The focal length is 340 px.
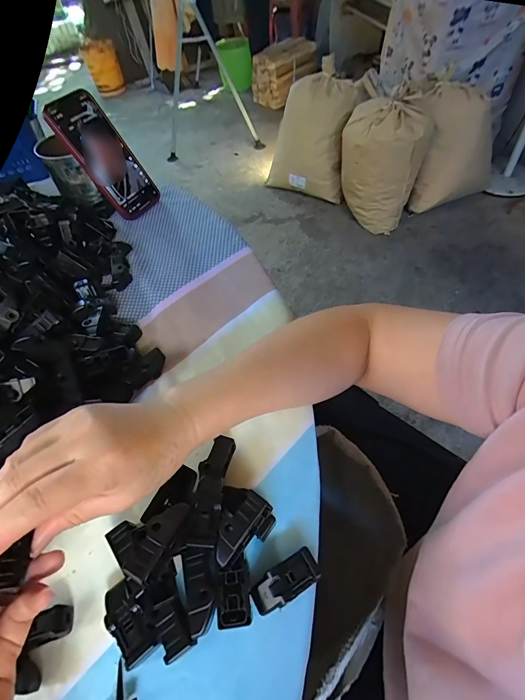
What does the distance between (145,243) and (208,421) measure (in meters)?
0.334

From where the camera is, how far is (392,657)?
36.3 centimetres

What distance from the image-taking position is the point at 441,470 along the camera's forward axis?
19.39 inches

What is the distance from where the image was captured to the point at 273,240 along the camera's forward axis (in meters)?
1.747

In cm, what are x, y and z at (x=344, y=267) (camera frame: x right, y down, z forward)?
(38.0, -38.3, 158.4)

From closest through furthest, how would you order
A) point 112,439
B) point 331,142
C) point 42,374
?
1. point 112,439
2. point 42,374
3. point 331,142

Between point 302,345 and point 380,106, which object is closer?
point 302,345

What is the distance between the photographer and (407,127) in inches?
56.62

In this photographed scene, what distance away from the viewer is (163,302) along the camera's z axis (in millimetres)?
410

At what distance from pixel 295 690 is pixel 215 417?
0.585 feet

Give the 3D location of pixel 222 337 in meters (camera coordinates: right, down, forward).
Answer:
(-0.043, -0.013, 0.361)

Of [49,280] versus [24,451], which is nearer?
[24,451]

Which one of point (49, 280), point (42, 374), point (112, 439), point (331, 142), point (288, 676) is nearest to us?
point (112, 439)

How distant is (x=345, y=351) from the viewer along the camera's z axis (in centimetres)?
30.0

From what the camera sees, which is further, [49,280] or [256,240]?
[256,240]

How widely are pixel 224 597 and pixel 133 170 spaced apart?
21.59 inches

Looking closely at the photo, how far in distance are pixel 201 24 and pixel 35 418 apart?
256.2 cm

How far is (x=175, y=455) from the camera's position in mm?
231

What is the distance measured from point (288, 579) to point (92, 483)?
146mm

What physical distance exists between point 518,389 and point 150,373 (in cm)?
29.6

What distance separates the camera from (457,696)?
202 mm

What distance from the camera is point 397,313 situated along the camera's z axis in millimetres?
319

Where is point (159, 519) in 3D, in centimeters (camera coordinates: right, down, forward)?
(-6.6, 10.9, 22.1)
